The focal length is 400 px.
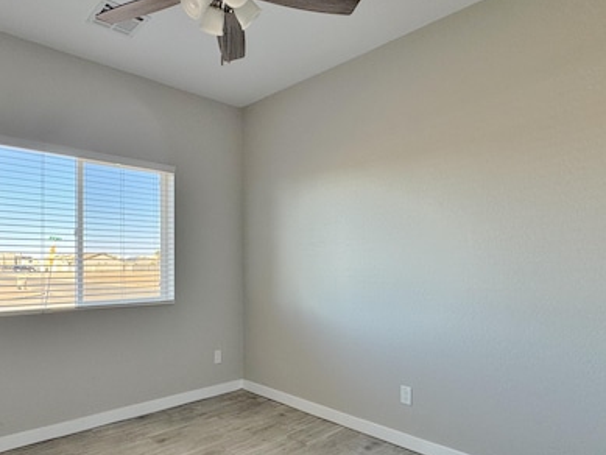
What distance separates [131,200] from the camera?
3.07 meters

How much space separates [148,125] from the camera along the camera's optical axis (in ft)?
10.5

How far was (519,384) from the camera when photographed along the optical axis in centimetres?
235

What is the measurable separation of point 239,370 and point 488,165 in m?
2.67

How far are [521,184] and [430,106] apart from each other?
75 cm

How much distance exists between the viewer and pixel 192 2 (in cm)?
169

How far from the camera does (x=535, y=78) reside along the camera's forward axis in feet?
8.04

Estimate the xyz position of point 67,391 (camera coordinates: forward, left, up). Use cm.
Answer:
(255, 168, -117)

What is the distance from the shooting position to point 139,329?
302 cm

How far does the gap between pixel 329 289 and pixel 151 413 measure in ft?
5.73

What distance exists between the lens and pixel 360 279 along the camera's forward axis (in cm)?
304

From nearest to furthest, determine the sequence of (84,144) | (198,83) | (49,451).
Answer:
(49,451), (84,144), (198,83)

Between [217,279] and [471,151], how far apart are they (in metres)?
2.24

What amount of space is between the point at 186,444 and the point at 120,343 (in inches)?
36.8

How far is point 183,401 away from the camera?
323 centimetres

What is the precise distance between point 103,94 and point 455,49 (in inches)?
94.7

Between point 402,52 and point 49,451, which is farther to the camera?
point 402,52

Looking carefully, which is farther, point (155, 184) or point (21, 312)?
point (155, 184)

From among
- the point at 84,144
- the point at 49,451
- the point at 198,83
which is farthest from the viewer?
the point at 198,83

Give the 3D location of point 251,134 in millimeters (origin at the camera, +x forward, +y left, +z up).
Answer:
(3921, 534, 872)

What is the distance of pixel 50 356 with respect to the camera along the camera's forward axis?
2492 mm

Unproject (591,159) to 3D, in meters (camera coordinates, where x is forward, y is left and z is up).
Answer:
(2.27, -1.36, 0.31)
